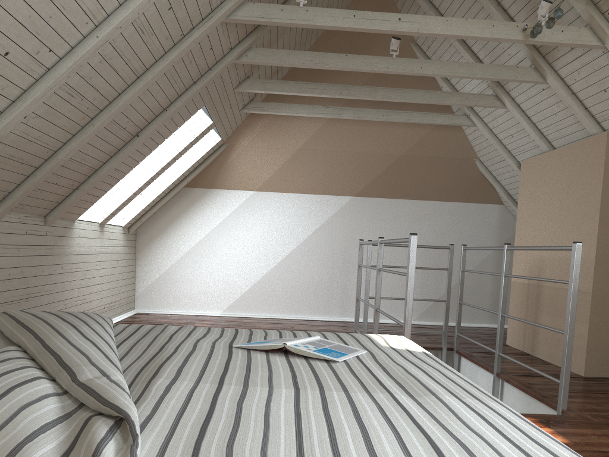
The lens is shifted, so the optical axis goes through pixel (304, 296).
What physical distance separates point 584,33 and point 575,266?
128 cm

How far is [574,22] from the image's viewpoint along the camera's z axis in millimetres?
2876

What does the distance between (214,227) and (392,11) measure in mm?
2532

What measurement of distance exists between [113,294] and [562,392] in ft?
12.0

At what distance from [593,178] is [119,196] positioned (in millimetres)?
3430

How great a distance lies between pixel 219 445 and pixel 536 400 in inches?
105

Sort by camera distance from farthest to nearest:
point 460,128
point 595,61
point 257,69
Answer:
point 460,128, point 257,69, point 595,61

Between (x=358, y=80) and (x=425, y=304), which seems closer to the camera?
(x=358, y=80)

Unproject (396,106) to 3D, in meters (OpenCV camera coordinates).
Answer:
(0.84, -1.73, 4.77)

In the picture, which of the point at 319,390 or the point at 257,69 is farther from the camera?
the point at 257,69

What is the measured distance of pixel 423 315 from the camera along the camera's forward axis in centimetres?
554

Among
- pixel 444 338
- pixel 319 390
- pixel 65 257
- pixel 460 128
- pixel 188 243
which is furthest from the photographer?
pixel 188 243

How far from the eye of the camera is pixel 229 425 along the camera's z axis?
0.75 metres

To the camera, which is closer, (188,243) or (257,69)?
(257,69)

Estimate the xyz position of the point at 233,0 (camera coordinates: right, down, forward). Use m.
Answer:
(-0.35, -1.46, 2.59)

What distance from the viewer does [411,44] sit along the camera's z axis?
441cm

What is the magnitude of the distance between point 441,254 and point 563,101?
2.22m

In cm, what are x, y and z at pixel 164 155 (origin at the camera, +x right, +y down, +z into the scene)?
(-111, -112, 416)

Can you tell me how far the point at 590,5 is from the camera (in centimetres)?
268

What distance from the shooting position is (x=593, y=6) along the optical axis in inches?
106

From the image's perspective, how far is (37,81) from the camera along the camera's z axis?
6.58 feet

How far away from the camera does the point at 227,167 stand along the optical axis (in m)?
5.15

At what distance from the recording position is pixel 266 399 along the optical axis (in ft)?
2.89
